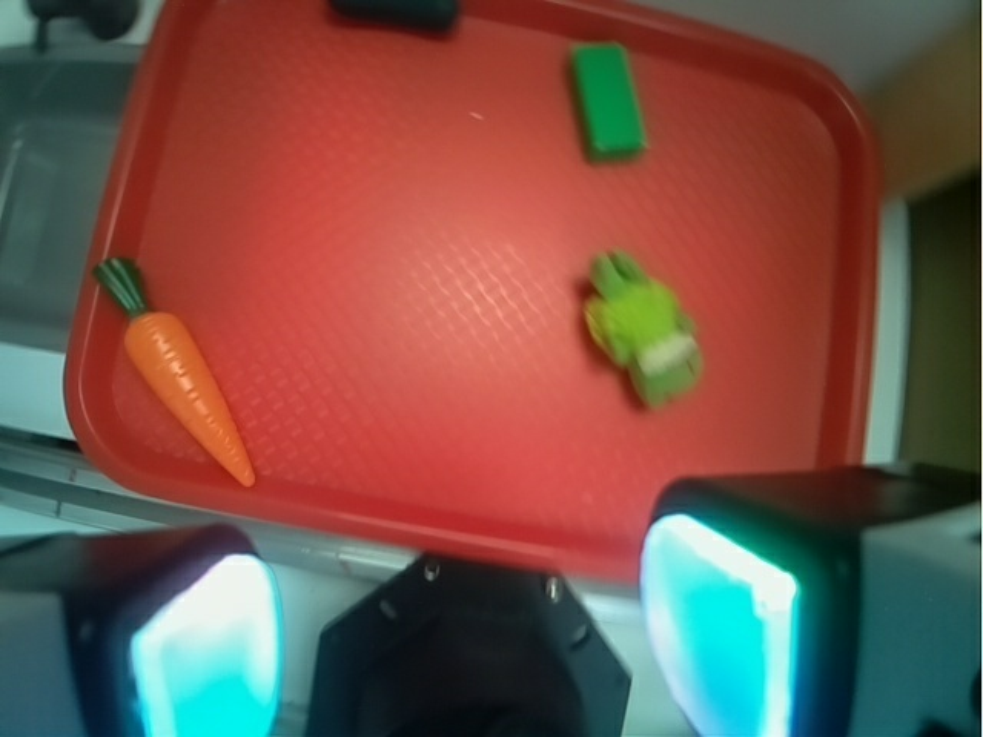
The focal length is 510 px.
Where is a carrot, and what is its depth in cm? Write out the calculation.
Position in the image: (162, 349)
Opposite edges: (100, 263), (254, 479)
Size in the image = sqrt((254 - 100)**2 + (479 - 263)**2) = 265 px
True size ~ 12.3 cm
Distance from the camera = focal length * true size / size in the image = 510 * 12.3 / 265 = 23.7 cm
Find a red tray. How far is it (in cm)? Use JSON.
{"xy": [370, 214], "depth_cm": 26.0}
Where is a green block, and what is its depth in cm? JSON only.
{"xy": [605, 88], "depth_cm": 25.9}
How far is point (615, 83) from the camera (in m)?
0.260
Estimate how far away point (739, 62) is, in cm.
27.5
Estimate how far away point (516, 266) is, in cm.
26.2
